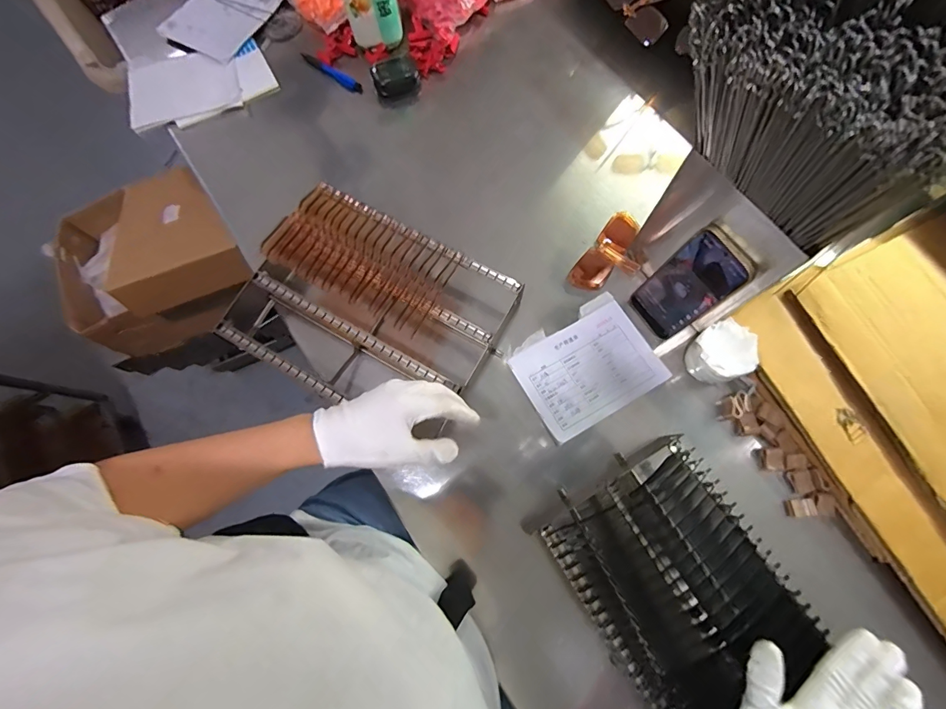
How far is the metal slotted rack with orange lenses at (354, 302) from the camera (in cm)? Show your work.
Edge pixels: (261, 244), (489, 359)
Actual size across the view ≈ 31.8 cm
Size in pixels = sqrt((489 - 261)^2 + (359 - 244)^2) = 255 px
Focal length ≈ 420 px
Depth = focal length * actual size / size in pixels = 420 * 31.8 / 255 = 52.4 cm
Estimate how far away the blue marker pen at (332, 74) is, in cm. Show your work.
Edge pixels: (303, 53), (362, 92)
Actual size across the view ≈ 11.6 cm
Size in pixels = sqrt((362 - 303)^2 + (92 - 53)^2) = 71 px
Depth = focal length * actual size / size in pixels = 420 * 11.6 / 71 = 68.6 cm
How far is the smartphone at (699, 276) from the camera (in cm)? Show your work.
Edge pixels: (645, 323), (738, 246)
Actual size across the view ≈ 14.3 cm
Size in pixels = sqrt((738 - 645)^2 + (323 - 246)^2) = 121 px
Depth = focal length * actual size / size in pixels = 420 * 14.3 / 121 = 49.6 cm
